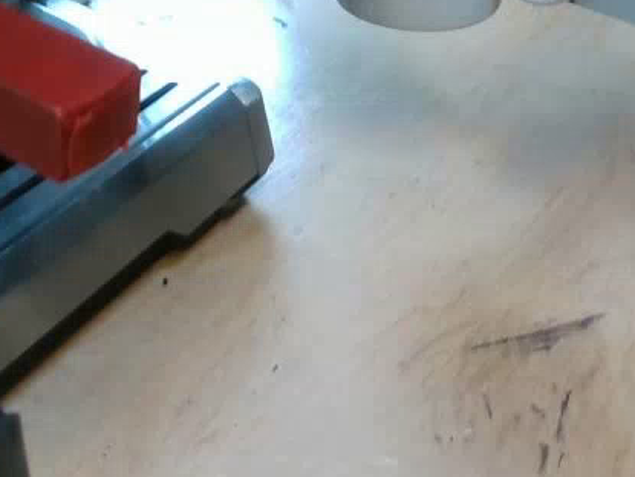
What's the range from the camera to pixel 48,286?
About 0.328m.
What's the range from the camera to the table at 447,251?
About 0.429m.
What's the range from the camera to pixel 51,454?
About 0.325m.
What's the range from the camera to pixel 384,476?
About 0.333m.
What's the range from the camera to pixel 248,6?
About 0.584m.
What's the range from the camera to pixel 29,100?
About 0.150m.
